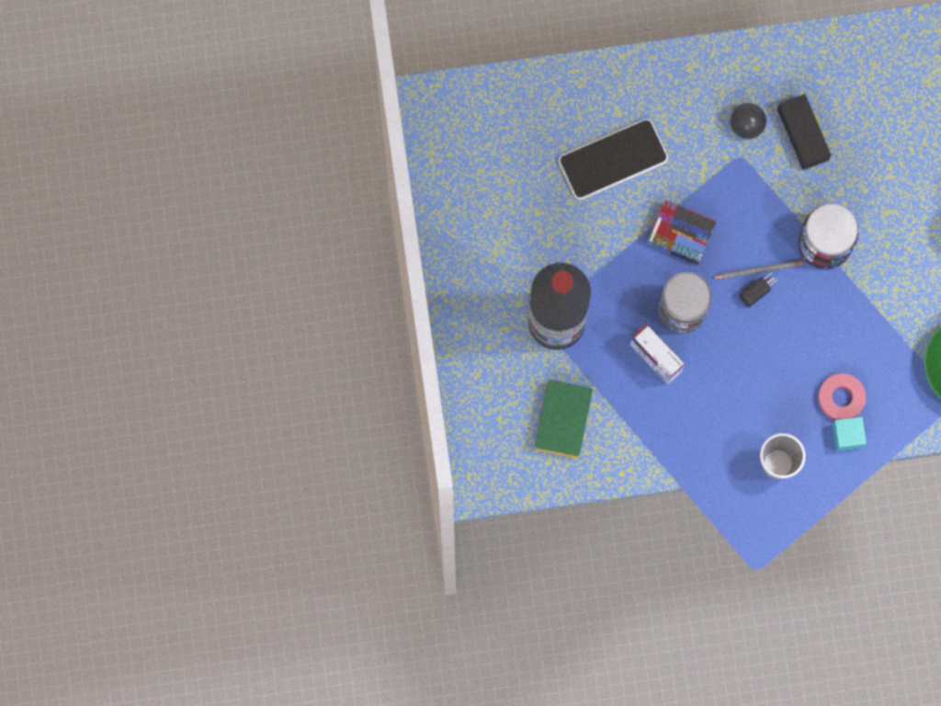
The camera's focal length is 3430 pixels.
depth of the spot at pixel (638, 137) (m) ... 5.28
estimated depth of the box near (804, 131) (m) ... 5.25
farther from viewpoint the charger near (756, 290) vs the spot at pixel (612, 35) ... spot at pixel (612, 35)
